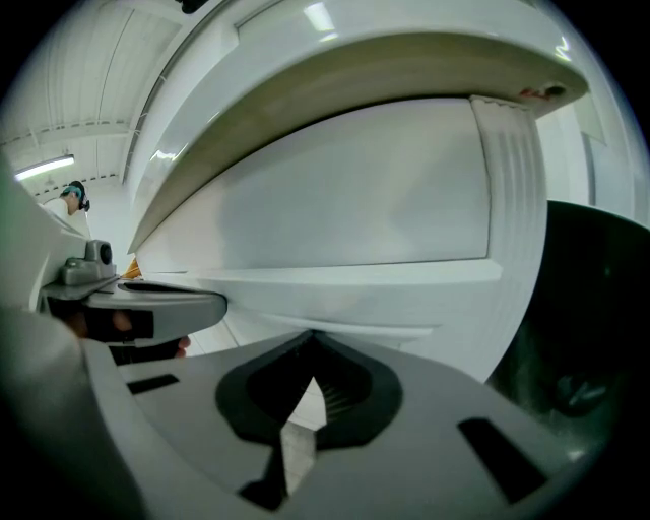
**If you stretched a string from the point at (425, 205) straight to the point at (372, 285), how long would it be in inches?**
2.1

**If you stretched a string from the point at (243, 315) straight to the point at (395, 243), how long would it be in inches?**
5.4

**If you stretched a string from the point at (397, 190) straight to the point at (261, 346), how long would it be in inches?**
4.5

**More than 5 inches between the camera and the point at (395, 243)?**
No.

